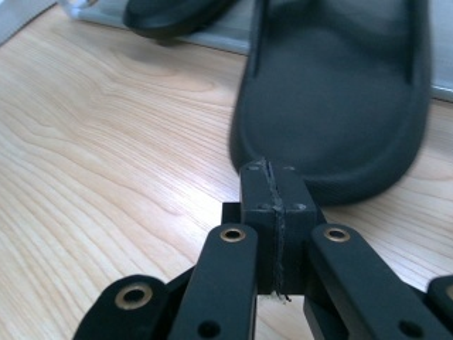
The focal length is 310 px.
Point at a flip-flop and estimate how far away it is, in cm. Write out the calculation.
Location: (162, 19)
Endpoints: (123, 19), (210, 19)
Size in the image = 210 − 123 = 87 px
Real size ≈ 7.2 cm
Distance from the camera = focal length × real size / size in the image = 310 × 7.2 / 87 = 25.7 cm
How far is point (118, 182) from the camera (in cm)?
20.3
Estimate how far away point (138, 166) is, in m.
0.207
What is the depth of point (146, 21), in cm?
24.5
